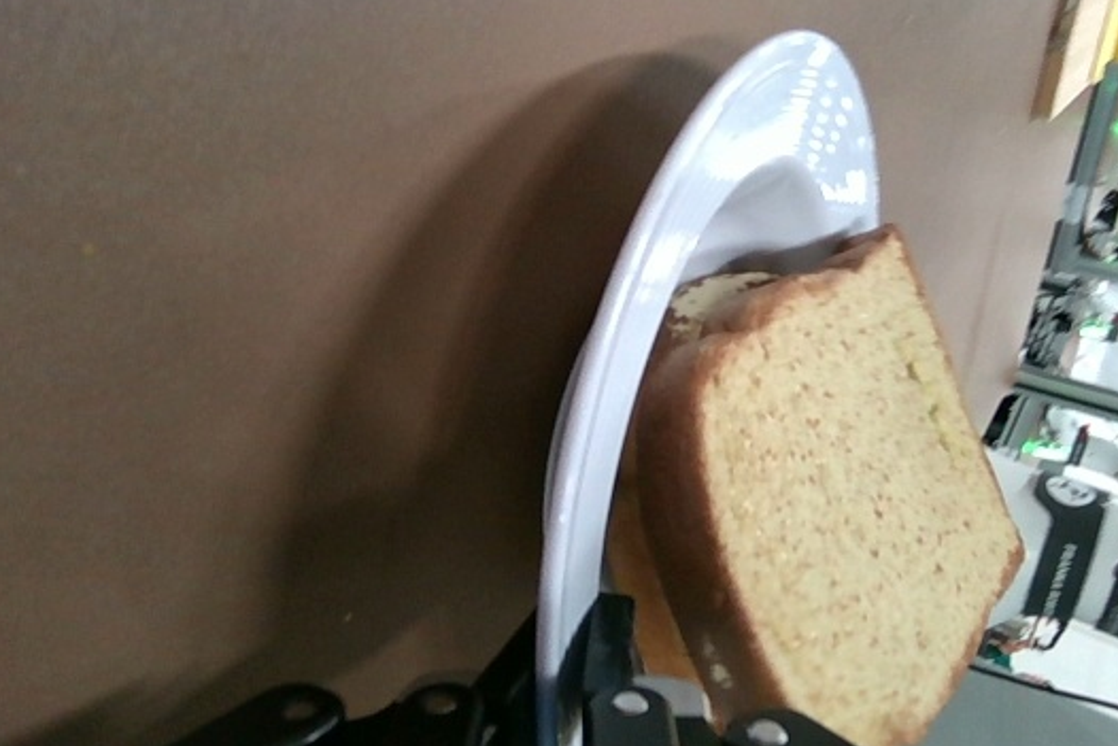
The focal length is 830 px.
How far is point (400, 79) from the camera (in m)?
0.132
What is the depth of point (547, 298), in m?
0.180
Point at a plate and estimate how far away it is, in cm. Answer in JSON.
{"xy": [806, 196], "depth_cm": 21.6}
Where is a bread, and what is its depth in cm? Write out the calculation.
Position in the image: (829, 530)
Opposite edges: (734, 293), (909, 742)
Apparent span = sqrt((909 - 734)**2 + (742 - 293)**2) = 482 px
Actual span ~ 11.2 cm
Depth = focal length * actual span / apparent span = 830 * 11.2 / 482 = 19.3 cm
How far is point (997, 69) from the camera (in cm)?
54.0
